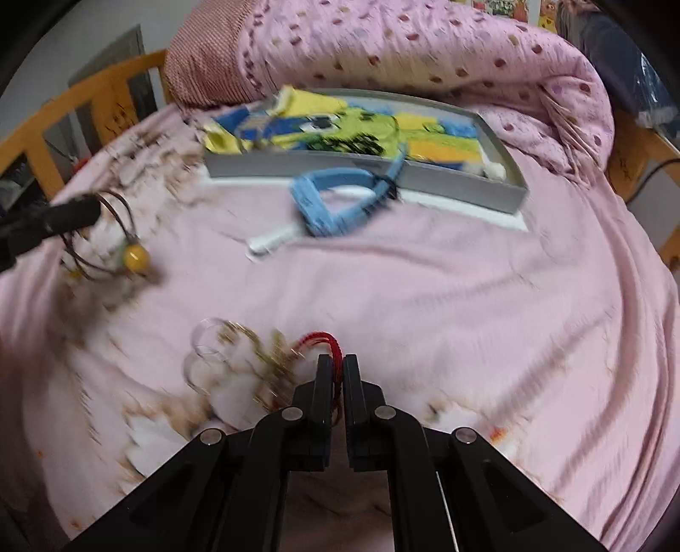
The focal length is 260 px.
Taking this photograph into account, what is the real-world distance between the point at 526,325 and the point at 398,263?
10.2 cm

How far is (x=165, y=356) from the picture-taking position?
0.14 meters

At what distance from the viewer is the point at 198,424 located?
0.375 feet

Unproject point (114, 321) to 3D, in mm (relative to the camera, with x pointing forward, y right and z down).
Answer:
(146, -169, 19)

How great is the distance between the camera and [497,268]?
0.563 feet

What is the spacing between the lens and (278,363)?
0.458 ft

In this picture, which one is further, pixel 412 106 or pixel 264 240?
pixel 412 106

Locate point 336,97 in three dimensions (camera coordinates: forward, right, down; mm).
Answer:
(348, 2, -337)

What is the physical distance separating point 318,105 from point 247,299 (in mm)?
369

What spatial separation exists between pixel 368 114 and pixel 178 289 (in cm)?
37.7

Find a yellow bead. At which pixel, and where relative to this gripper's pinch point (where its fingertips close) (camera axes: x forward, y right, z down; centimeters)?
(135, 255), offset (0.3, -13.1, -6.3)

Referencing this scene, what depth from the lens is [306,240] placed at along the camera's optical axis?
192 millimetres

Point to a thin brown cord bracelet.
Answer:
(115, 221)

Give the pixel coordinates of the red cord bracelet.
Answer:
[333, 344]

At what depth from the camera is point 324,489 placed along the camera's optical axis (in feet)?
0.33

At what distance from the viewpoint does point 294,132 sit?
1.007 ft

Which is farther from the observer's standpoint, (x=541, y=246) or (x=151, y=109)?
(x=151, y=109)

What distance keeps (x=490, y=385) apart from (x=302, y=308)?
0.403ft

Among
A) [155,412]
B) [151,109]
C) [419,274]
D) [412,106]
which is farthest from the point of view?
[151,109]

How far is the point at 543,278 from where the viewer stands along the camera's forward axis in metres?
0.16
